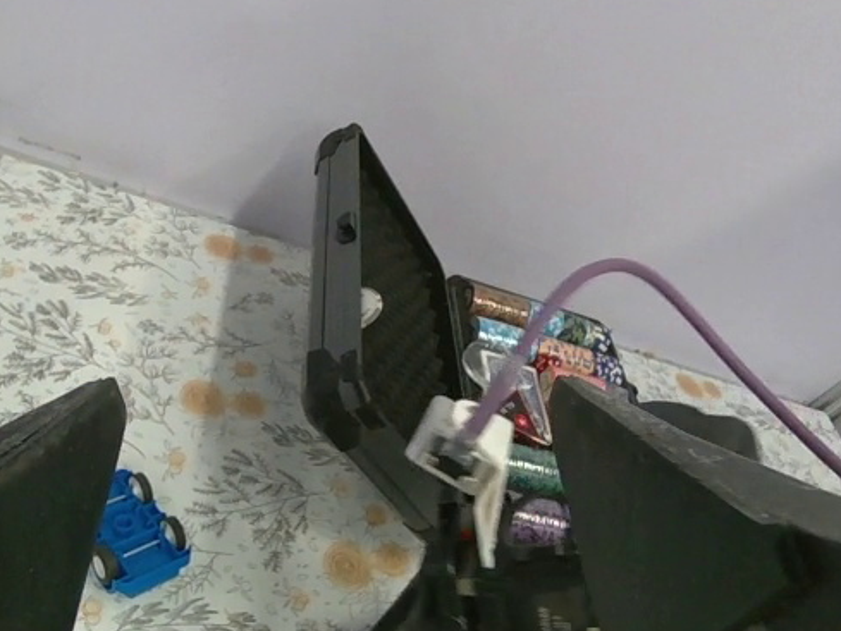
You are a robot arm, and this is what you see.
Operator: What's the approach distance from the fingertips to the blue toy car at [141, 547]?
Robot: 4.0 in
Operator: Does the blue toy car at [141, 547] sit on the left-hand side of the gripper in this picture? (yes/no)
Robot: yes
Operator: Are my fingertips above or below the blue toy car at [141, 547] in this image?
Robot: above
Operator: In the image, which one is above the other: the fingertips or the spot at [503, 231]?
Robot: the spot at [503, 231]
